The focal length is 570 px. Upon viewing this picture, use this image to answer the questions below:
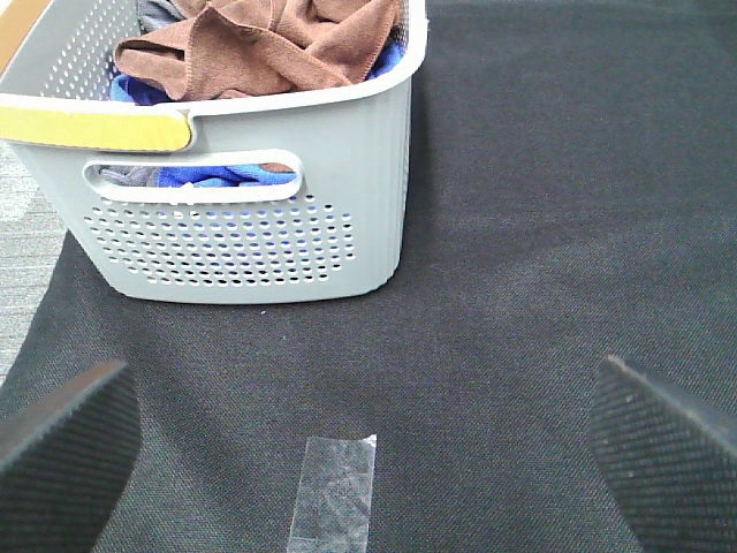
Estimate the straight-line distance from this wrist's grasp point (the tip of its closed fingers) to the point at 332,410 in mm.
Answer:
263

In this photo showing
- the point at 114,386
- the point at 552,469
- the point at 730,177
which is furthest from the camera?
the point at 730,177

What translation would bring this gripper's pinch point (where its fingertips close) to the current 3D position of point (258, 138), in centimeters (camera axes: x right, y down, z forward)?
(-5.6, -9.0, 17.5)

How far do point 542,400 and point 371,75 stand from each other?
1.042 feet

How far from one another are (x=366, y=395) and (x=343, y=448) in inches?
1.49

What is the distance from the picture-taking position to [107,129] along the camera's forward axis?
28.5 cm

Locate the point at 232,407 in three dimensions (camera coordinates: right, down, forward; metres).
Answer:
(-0.089, 0.103, 0.378)

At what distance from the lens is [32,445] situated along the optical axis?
0.084m

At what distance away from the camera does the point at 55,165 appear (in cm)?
31.7

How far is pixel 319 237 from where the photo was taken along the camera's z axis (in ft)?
1.199

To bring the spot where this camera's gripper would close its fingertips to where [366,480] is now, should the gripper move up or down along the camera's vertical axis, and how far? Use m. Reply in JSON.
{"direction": "down", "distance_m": 0.106}

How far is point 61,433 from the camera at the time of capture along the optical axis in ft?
0.300

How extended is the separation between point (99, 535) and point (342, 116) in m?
0.225

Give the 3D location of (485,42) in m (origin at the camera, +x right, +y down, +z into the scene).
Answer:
(0.134, -0.236, 0.645)

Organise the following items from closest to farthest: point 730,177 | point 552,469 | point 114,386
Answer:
1. point 114,386
2. point 552,469
3. point 730,177

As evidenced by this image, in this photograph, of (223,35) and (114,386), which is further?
(223,35)

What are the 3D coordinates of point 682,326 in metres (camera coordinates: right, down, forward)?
(0.219, 0.052, 0.398)

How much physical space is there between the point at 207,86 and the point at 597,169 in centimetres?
33.6

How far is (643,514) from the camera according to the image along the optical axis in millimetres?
104

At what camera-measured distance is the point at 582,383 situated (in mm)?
376

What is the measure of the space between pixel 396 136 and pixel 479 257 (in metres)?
0.157

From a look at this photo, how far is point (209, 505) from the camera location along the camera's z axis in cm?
33.9

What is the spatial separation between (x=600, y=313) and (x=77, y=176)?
0.351m

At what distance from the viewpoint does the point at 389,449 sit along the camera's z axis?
1.161ft

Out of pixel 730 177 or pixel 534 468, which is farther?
pixel 730 177

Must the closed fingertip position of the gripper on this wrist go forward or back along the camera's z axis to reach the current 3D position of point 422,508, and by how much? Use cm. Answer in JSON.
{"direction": "forward", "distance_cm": 21.0}
